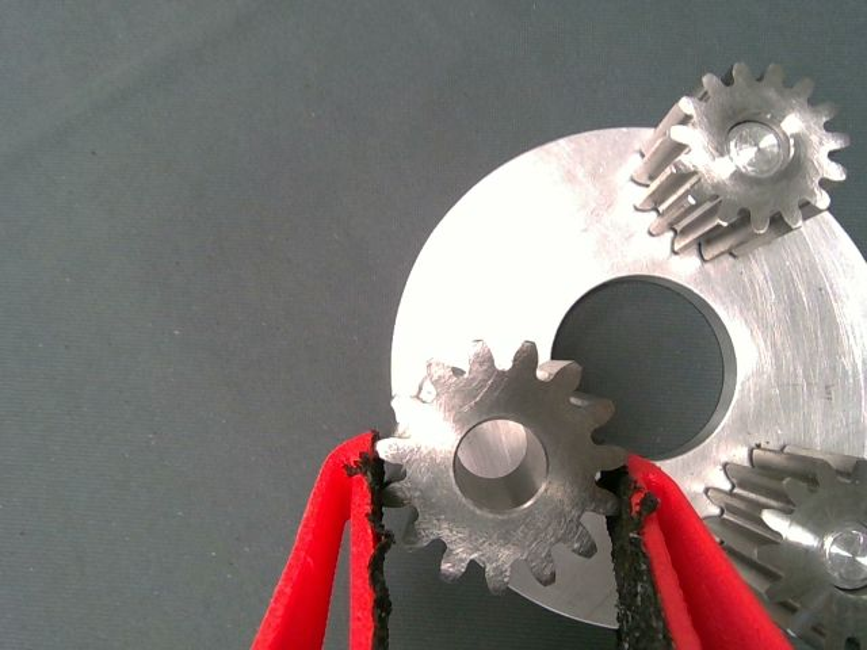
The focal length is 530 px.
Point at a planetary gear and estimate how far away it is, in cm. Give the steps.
Pixel: (736, 168)
Endpoints: (701, 86), (775, 238)
Size in pixels = √((775 − 701)² + (238 − 86)²) = 169 px
Physical size ≈ 4.0 cm
Depth = focal length × physical size ÷ size in pixels = 530 × 4.0 ÷ 169 = 12.5 cm
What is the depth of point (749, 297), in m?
0.143
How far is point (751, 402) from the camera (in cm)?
14.0
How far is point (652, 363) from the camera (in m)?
0.148
